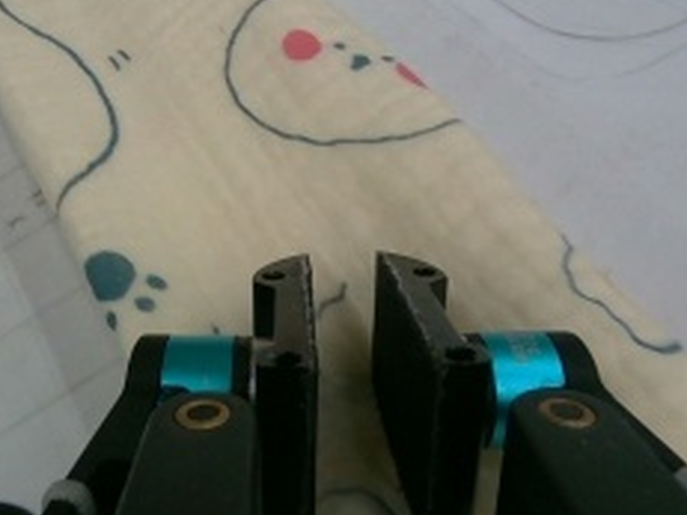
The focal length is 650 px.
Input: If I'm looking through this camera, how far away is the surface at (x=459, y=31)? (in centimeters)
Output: Around 15.6 centimeters.
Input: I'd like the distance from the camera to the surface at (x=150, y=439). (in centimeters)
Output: Around 6.0 centimeters.
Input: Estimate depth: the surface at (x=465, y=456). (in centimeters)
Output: Around 7.4 centimeters.
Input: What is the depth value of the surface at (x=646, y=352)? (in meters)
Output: Around 0.094 meters.
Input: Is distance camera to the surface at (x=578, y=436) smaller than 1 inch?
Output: No.
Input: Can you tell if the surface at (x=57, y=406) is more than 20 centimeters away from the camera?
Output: No.
